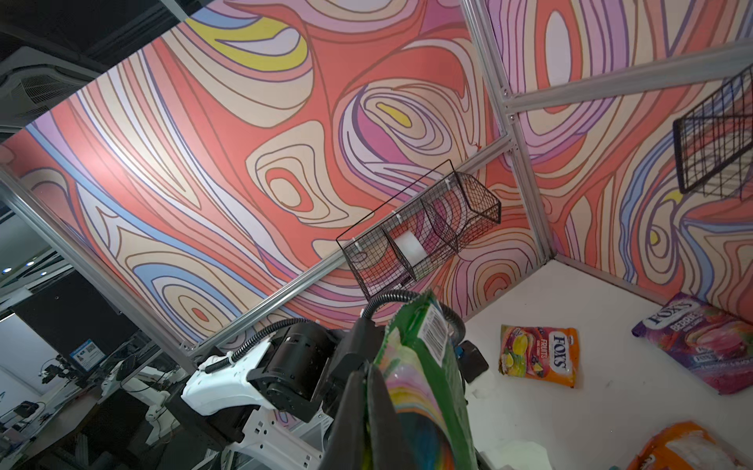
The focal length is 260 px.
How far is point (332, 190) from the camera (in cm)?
67.1
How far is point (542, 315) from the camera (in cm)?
67.6
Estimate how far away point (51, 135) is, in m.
0.531
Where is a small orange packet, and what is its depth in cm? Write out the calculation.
Location: (539, 353)
Opposite edges: (537, 379), (541, 327)
Size in pixels = √((541 − 537)² + (379 − 327)²) = 52 px
Real size ≈ 11.6 cm
Depth = focal length × real size ÷ size in pixels = 260 × 11.6 ÷ 52 = 58.0 cm
